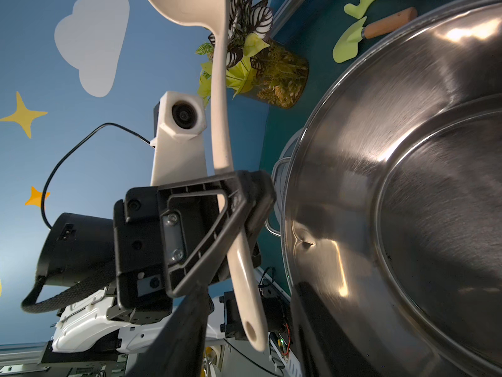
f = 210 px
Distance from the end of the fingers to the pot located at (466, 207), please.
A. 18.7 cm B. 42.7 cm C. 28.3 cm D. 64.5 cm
C
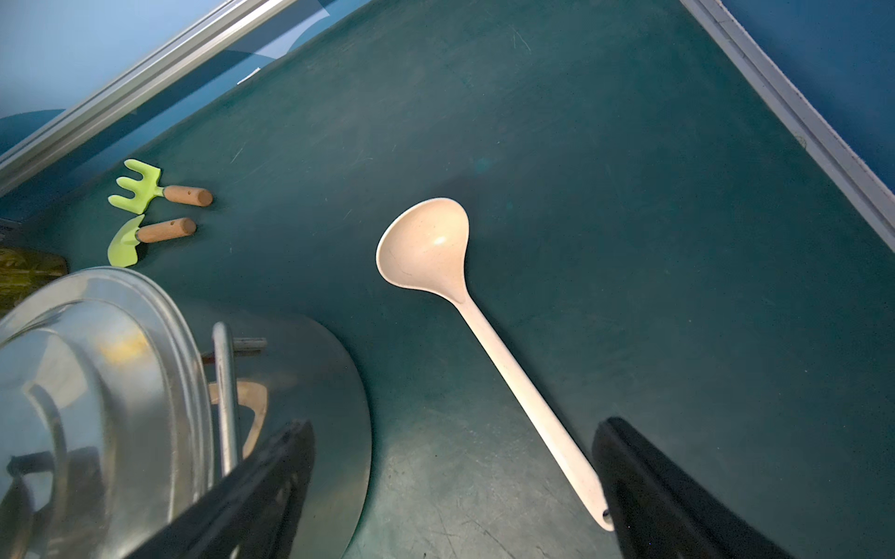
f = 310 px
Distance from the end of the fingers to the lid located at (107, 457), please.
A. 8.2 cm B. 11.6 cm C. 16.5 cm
C
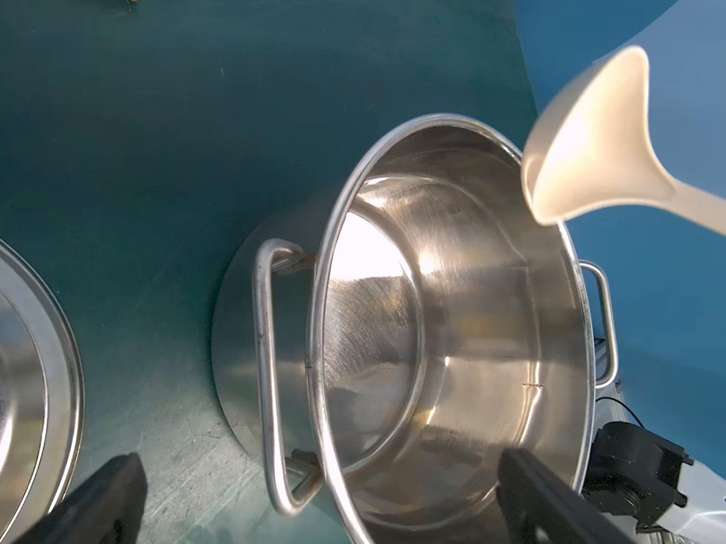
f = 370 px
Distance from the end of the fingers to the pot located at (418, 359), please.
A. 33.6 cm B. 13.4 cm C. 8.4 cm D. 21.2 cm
A
